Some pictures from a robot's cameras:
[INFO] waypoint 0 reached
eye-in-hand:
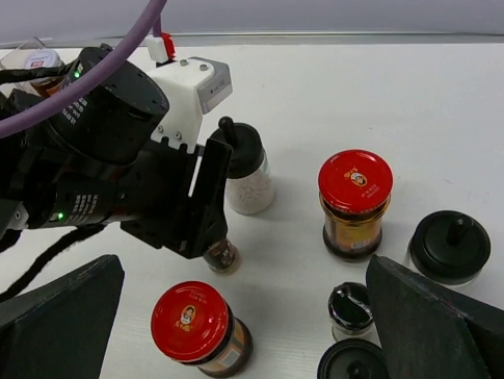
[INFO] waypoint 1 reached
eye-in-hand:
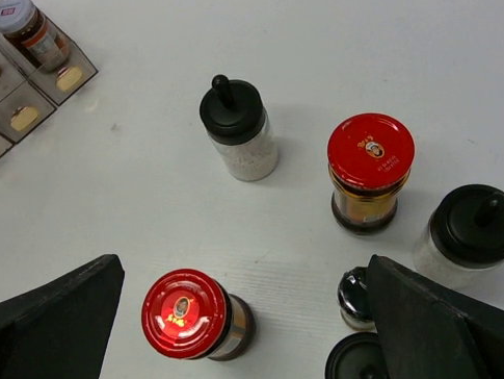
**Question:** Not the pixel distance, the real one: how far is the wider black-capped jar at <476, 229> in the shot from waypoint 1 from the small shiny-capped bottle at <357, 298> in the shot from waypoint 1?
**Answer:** Roughly 10.1 centimeters.

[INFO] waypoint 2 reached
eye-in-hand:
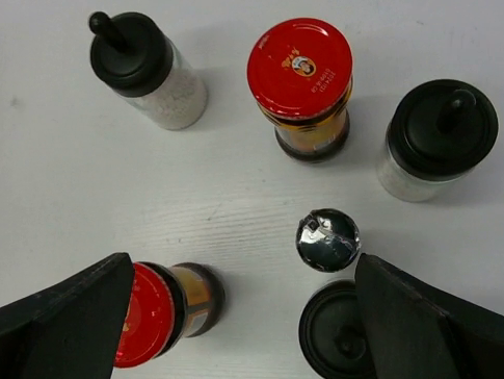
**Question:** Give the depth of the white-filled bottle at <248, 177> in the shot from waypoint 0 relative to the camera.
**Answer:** Somewhere near 45.5 centimeters.

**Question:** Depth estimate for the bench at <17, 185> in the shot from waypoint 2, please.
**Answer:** Looks like 44.2 centimeters.

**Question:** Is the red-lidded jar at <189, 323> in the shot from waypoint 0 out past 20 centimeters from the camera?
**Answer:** Yes.

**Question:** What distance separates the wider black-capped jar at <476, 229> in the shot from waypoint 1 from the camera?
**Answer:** I'd say 30.3 centimeters.

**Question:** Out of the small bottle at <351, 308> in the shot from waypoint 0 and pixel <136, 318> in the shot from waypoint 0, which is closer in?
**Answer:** The small bottle at <351, 308> in the shot from waypoint 0 is in front.

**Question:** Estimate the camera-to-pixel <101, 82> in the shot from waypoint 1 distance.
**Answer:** About 58.9 centimeters from the camera.

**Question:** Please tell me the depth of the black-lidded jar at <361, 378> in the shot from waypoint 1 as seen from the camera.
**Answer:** 25.2 centimeters or so.

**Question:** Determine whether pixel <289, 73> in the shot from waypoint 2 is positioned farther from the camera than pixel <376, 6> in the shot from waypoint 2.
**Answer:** No.

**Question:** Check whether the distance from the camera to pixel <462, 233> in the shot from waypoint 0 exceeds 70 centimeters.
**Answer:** No.

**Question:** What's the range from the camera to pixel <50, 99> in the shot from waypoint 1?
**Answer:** I'd say 56.8 centimeters.

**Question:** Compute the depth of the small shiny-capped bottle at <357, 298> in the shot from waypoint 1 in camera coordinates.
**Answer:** Depth: 30.3 centimeters.

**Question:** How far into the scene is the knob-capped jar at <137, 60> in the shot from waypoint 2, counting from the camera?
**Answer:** 30.9 centimeters.

